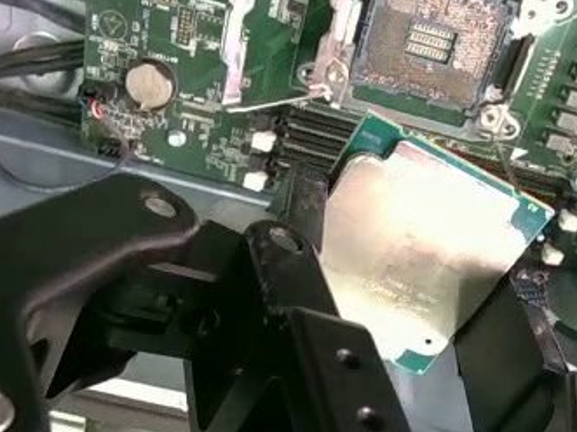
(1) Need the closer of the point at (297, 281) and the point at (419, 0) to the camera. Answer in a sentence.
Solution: That would be the point at (297, 281).
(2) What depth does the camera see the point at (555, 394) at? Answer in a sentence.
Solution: Its depth is about 11.3 cm.
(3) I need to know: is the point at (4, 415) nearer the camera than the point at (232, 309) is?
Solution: Yes
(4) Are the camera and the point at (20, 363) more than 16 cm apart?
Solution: No
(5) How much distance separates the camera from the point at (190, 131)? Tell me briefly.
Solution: Approximately 33.2 cm.
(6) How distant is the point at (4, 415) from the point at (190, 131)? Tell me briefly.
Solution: approx 27.3 cm
